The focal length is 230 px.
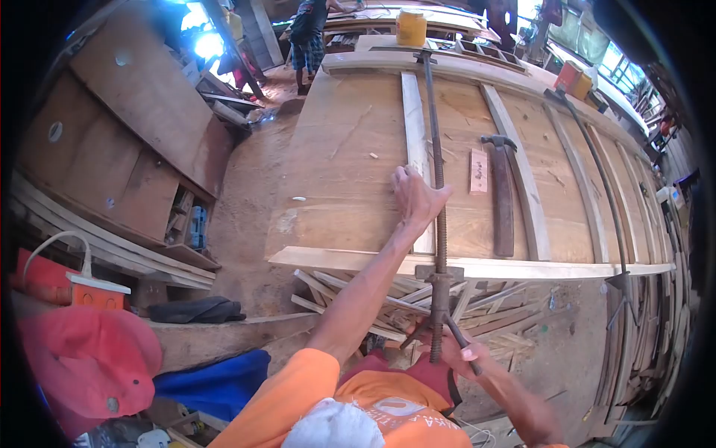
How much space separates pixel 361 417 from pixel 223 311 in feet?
1.358

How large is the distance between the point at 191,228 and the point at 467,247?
6.437 ft

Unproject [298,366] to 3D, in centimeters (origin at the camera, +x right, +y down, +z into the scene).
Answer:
(-7.1, 15.2, 23.5)

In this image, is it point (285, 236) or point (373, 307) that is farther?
point (285, 236)

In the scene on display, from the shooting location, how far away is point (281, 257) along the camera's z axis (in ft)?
1.451

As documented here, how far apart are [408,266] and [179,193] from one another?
1.871 meters

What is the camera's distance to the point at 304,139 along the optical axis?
0.590 m

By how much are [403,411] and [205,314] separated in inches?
16.72

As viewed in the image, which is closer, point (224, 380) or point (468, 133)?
point (224, 380)

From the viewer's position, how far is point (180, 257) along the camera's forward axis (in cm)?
127.8

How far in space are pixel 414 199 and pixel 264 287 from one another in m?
1.495

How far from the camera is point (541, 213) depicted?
1.379 ft

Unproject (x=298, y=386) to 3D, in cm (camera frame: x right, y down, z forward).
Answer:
(-6.6, 16.3, 20.8)

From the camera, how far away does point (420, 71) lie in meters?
0.604

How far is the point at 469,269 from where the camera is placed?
400mm

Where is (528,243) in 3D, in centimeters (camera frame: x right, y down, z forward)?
(40.2, 1.3, 43.3)

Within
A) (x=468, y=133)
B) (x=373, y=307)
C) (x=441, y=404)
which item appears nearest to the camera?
(x=373, y=307)

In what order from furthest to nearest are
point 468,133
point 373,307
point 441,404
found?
point 468,133 → point 441,404 → point 373,307

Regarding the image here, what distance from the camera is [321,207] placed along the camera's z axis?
51.8 centimetres

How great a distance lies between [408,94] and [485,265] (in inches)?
20.71

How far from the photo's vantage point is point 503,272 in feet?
1.284

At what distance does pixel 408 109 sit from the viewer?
1.855ft
